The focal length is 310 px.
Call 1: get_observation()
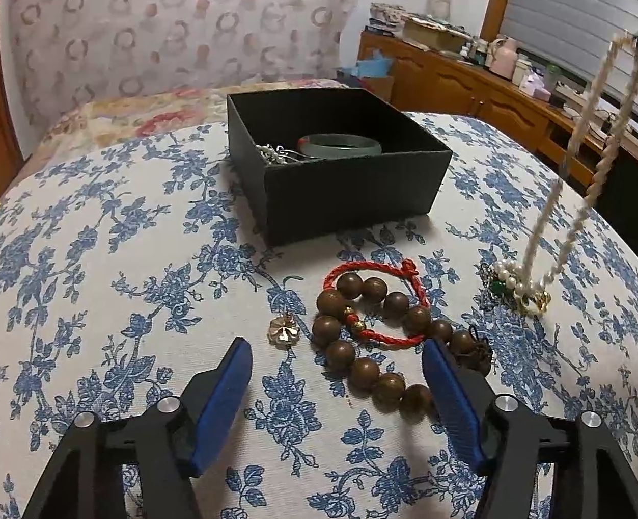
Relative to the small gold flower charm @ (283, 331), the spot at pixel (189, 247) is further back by 1.4 in.
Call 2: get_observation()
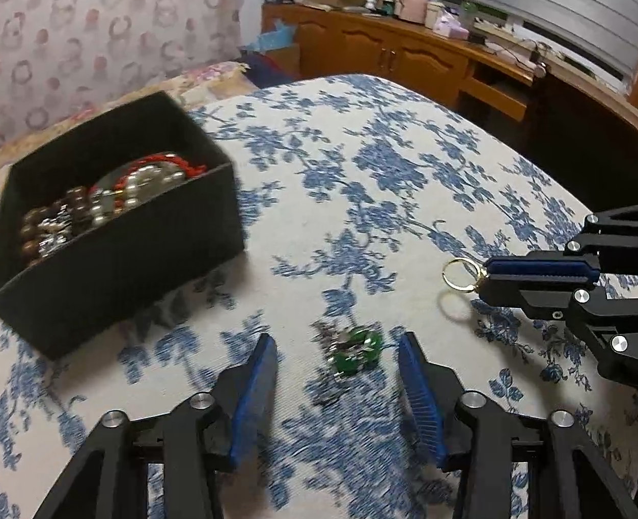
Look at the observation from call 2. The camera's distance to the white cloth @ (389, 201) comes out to 7.9 in.
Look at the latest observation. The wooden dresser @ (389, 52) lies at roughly 47.0 in from the camera.
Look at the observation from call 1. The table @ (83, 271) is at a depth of 6.3 in.
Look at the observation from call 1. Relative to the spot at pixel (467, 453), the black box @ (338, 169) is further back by 3.9 in.
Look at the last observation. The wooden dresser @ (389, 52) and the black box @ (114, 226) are 58.8 in apart.
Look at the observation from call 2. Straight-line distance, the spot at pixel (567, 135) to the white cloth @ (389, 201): 24.4 in.
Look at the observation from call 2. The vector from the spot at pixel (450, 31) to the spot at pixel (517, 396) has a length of 57.4 in.
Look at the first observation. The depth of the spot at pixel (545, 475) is 3.9 in.
